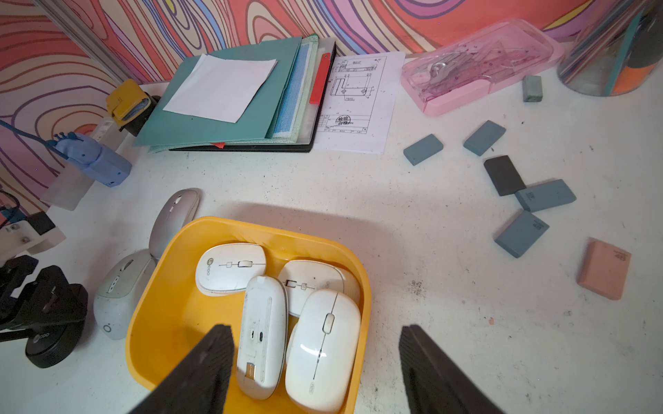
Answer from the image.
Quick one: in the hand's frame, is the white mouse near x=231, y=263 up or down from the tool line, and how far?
It's 4.0 in down.
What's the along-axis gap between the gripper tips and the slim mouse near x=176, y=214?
It's 10.0 in.
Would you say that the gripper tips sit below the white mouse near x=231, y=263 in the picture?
Yes.
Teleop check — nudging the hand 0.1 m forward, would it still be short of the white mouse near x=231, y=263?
Yes.
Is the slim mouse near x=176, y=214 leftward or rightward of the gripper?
Left, no doubt.
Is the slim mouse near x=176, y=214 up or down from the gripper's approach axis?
You'd move down.
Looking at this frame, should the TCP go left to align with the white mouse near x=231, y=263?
Yes.
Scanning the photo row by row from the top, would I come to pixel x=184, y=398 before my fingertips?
No.
